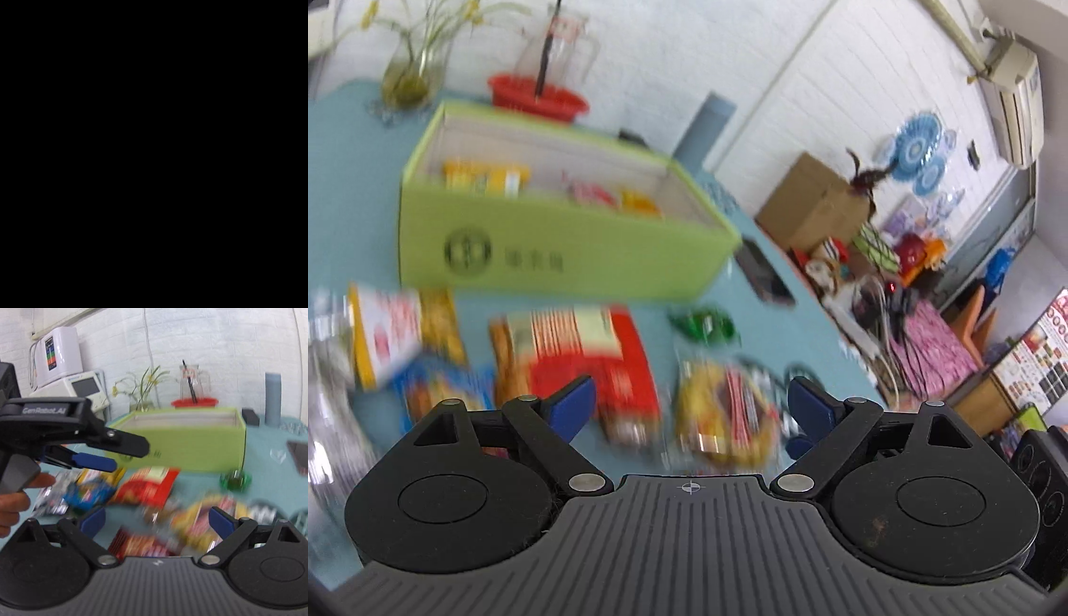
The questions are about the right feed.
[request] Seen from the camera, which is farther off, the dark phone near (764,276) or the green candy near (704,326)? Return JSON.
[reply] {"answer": "dark phone"}
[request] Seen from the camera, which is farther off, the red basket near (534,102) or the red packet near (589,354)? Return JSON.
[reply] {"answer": "red basket"}
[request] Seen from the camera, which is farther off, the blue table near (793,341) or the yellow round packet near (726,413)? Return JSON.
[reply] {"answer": "blue table"}
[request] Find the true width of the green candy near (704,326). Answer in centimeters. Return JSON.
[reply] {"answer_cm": 3.6}
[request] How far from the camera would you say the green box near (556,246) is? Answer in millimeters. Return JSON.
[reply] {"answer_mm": 233}
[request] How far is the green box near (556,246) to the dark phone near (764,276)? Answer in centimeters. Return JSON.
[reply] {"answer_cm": 34.0}
